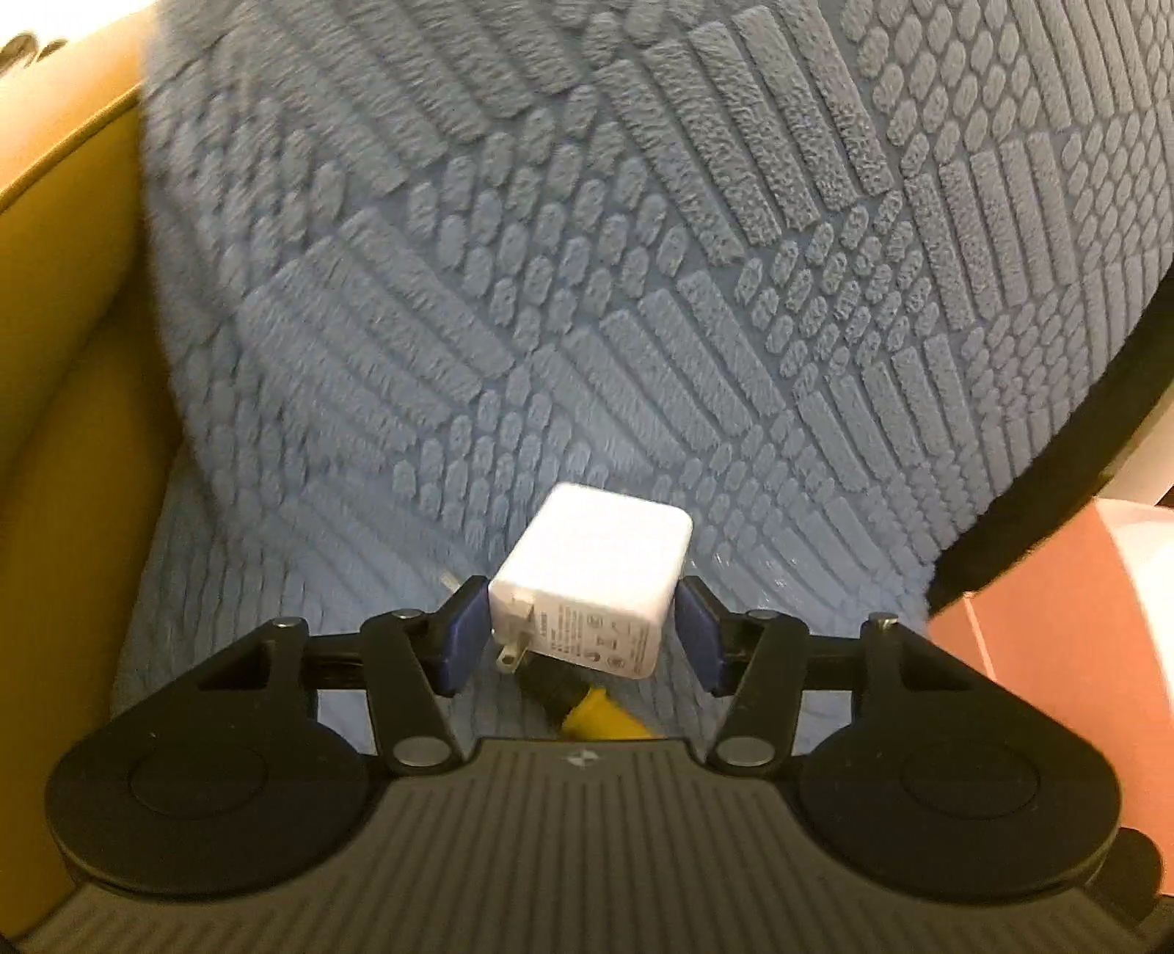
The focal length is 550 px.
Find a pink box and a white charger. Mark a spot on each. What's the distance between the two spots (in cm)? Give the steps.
Pink box: at (1045, 621), depth ≈ 16.2 cm
White charger: at (585, 588), depth ≈ 13.2 cm
Difference in the image plane ≈ 19.6 cm
Depth difference = 16.2 - 13.2 = 3.0 cm
Straight-line distance = sqrt(difference in the image plane^2 + depth difference^2) = sqrt(19.6^2 + 3.0^2) = 19.8 cm
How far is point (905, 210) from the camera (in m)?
0.12
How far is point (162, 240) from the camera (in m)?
0.10
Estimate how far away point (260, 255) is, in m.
0.11
